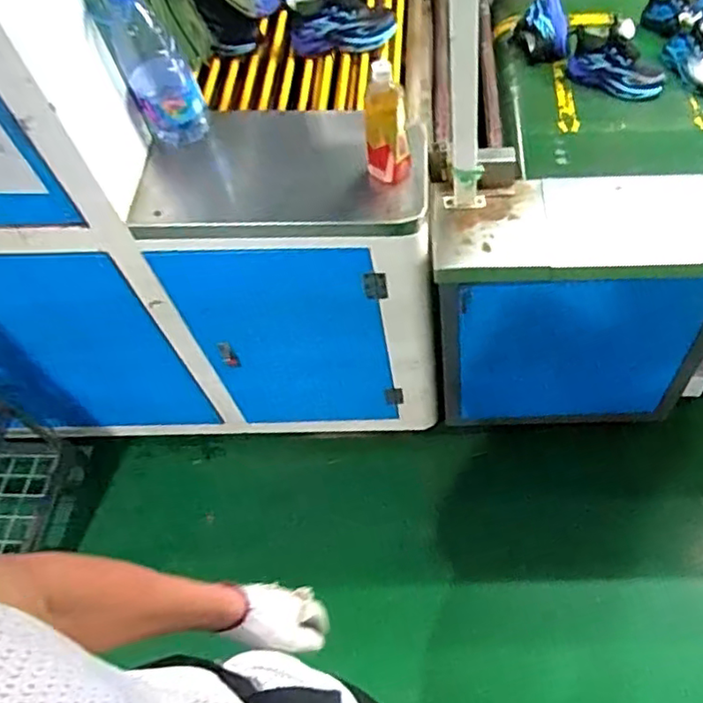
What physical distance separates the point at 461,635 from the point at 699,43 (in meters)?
1.439

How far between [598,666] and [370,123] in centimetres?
118.3

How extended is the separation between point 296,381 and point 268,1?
802 mm

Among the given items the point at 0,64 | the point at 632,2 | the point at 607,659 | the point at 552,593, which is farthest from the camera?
the point at 632,2

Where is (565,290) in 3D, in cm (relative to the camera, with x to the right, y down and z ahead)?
(40.7, -11.2, 111.1)

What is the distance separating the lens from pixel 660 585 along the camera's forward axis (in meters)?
1.282

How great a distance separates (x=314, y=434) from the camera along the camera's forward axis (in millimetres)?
1682

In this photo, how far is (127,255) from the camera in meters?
1.208

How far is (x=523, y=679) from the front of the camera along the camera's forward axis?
1228 millimetres

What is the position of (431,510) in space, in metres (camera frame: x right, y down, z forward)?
(0.216, 0.424, 1.539)

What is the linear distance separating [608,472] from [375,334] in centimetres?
73.5

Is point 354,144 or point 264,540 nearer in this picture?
point 354,144

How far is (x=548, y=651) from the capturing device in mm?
1246

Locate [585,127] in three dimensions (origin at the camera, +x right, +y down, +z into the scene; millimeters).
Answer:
(519, -477, 1331)

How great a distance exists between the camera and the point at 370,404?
1534 mm

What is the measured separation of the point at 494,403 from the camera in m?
1.461

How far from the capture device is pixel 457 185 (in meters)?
1.166

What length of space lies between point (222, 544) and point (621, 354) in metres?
1.100

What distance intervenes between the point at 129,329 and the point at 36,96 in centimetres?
52.4

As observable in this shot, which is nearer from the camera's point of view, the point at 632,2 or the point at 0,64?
the point at 0,64

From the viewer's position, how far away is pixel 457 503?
153.2 cm

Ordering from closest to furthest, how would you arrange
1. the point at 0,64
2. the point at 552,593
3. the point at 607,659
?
the point at 0,64 < the point at 607,659 < the point at 552,593

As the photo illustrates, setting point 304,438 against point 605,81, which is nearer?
point 605,81
